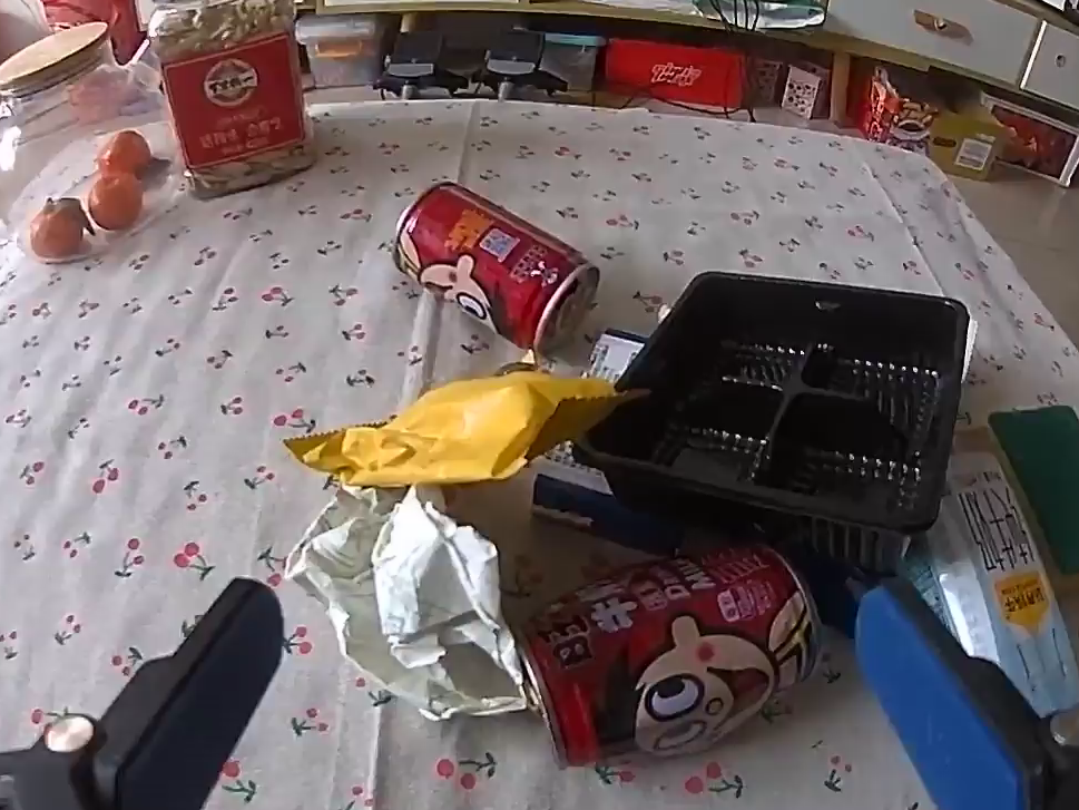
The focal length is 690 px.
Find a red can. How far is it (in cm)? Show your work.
Location: (499, 267)
Endpoints: (466, 312), (521, 220)
Span in the image = √((521 − 466)² + (312 − 220)²) = 107 px
Real span ≈ 4.7 cm
Distance = focal length × real span / span in the image = 690 × 4.7 / 107 = 30.3 cm
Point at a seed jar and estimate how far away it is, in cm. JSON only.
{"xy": [221, 27], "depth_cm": 31.9}
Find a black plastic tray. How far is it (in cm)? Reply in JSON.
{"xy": [803, 409], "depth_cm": 22.8}
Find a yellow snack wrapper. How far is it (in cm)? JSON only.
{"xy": [481, 429], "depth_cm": 17.4}
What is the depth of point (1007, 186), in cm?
119.2
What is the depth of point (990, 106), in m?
1.175
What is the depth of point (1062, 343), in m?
0.362
